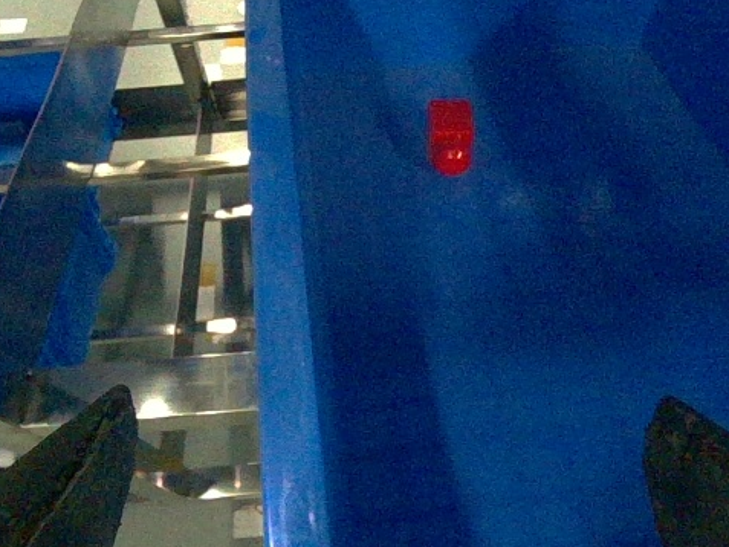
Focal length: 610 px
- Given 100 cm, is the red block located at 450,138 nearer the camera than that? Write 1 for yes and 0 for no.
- 1
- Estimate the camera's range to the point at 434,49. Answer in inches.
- 21.3 in
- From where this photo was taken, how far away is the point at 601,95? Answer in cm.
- 52.6 cm
